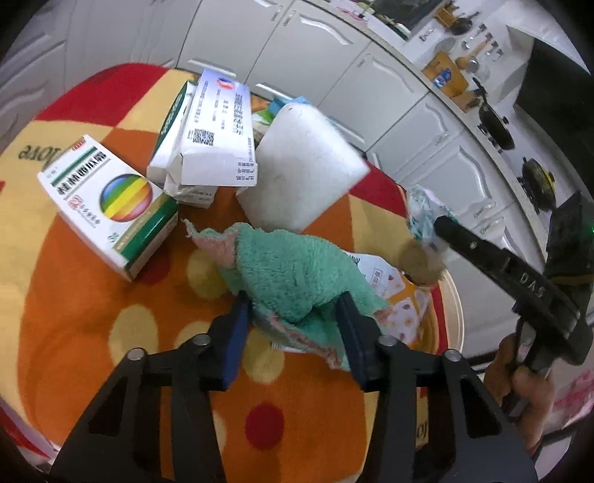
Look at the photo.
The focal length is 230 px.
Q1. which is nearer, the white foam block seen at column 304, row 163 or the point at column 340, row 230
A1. the white foam block seen at column 304, row 163

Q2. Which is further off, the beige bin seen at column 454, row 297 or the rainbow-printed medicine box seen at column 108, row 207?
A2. the beige bin

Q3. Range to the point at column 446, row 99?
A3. about 0.828 m

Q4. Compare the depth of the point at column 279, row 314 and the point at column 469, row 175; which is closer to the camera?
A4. the point at column 279, row 314

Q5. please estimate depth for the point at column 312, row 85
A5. about 1.076 m

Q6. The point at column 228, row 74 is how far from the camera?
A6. about 1.015 m

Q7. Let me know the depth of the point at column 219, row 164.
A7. about 0.112 m

